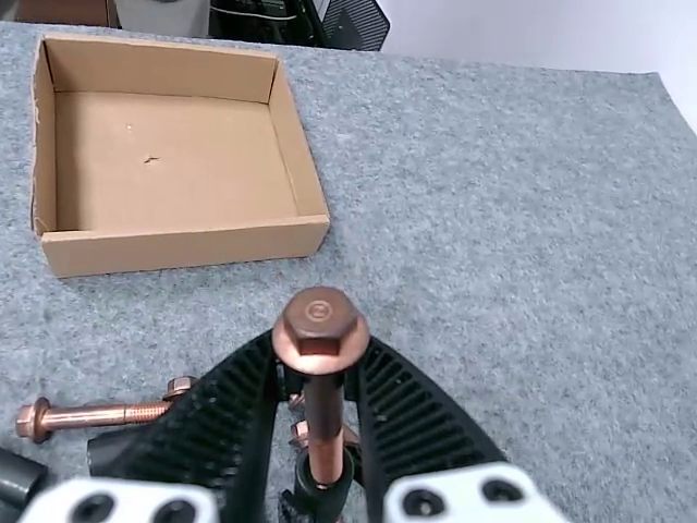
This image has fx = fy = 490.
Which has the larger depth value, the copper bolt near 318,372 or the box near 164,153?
The box.
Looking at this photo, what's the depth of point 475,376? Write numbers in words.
Thirty-two centimetres.
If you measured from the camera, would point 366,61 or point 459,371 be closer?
Point 459,371.
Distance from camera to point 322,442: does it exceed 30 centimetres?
No.
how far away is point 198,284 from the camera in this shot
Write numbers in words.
Thirty-one centimetres.
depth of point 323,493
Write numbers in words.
Sixteen centimetres.
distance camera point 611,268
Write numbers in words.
Forty-one centimetres.
